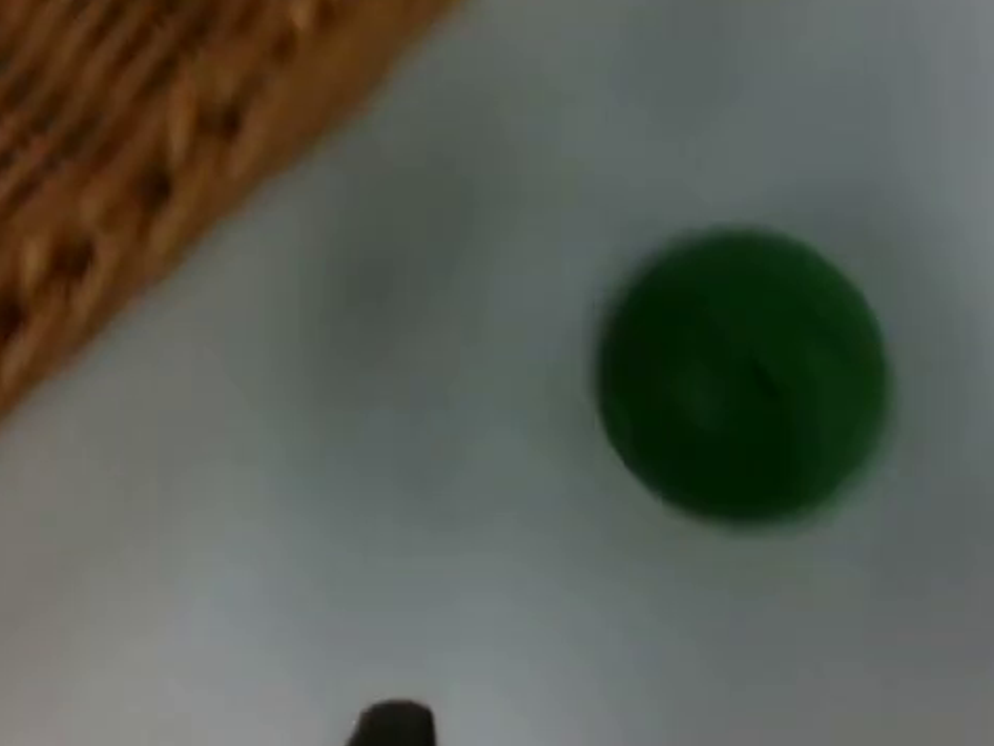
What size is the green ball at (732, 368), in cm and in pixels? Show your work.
True size ≈ 4.4 cm
Edge pixels: (639, 275), (846, 481)
Size in pixels = √((846 − 639)² + (481 − 275)²) = 292 px
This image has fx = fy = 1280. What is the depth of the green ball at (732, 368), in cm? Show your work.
Distance from the camera = focal length × true size ÷ size in pixels = 1280 × 4.4 ÷ 292 = 19.3 cm
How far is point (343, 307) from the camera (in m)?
0.224
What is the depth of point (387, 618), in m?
0.219
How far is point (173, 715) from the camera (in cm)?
21.9
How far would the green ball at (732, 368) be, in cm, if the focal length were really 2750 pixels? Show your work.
Distance from the camera = focal length × true size ÷ size in pixels = 2750 × 4.4 ÷ 292 = 41.4 cm
